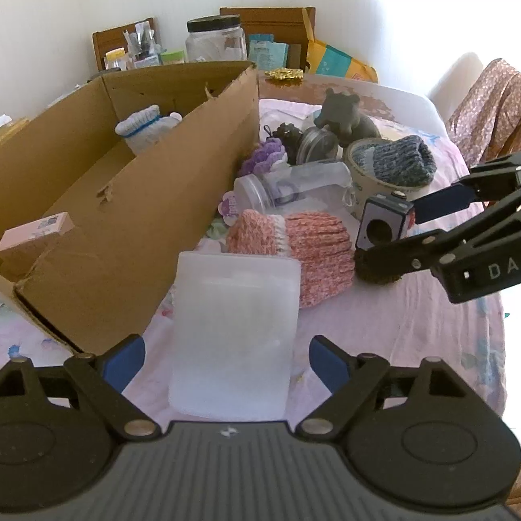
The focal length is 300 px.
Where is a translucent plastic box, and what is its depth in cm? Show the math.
Position in the image: (236, 331)
Edges: (172, 334), (294, 342)
Size in pixels = √((294 − 172)² + (342 − 334)²) = 122 px
True size ≈ 5.9 cm
Distance = focal length × true size ÷ size in pixels = 300 × 5.9 ÷ 122 = 14.5 cm
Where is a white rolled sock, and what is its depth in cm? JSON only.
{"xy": [147, 125], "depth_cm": 29.6}
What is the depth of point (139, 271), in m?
0.175
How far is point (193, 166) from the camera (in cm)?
19.5
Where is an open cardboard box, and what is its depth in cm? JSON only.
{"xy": [135, 221], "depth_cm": 15.7}
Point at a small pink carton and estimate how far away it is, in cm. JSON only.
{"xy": [38, 230], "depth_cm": 22.9}
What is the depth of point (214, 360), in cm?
13.8
